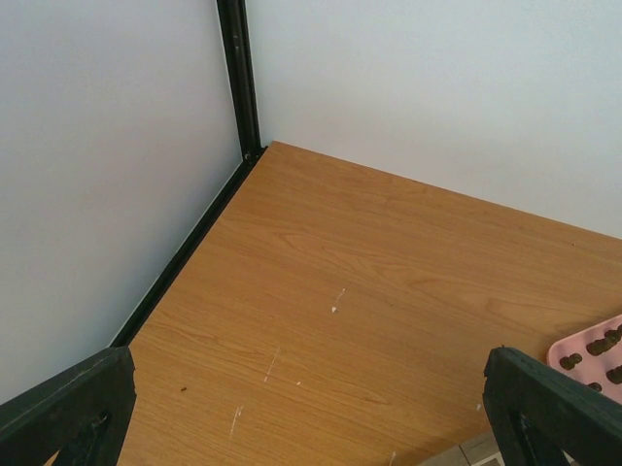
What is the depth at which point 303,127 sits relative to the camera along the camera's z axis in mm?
665

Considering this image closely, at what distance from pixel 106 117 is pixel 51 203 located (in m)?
0.108

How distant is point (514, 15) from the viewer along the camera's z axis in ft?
1.402

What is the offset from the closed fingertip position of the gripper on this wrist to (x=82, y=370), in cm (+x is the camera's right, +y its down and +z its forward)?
(-4.7, -0.7, -1.9)

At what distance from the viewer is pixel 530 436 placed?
0.263 feet

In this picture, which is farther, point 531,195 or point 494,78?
point 531,195

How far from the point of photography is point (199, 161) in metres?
0.608

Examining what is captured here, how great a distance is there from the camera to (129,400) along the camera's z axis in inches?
3.67

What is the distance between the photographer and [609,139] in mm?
487

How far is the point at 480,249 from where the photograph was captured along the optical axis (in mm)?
574

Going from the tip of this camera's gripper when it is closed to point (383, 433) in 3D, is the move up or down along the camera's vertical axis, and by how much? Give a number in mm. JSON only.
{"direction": "down", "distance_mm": 187}

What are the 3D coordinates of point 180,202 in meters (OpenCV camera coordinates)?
(-0.197, -0.050, 0.588)

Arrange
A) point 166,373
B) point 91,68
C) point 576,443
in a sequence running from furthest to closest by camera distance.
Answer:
1. point 166,373
2. point 91,68
3. point 576,443

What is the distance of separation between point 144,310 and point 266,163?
31.5 cm

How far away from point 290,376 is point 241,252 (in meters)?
0.194

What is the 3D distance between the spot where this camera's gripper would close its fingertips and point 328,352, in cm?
39.6

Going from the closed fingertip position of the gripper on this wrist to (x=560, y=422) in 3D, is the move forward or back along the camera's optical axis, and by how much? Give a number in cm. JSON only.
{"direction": "back", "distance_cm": 2.7}

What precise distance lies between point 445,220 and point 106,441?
59.2cm

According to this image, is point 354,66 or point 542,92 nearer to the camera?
point 542,92

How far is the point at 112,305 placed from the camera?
20.11 inches

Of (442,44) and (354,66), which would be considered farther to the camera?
(354,66)

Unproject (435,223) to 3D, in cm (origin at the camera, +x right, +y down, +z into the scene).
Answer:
(20.4, -1.8, 60.3)

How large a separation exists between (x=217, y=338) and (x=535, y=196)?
0.520 m

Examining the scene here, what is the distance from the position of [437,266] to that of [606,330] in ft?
0.735

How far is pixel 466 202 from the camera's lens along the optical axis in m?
0.631

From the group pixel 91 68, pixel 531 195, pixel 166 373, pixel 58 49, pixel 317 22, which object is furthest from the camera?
pixel 531 195

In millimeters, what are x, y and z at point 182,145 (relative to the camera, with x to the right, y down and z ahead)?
(-182, -131, 551)
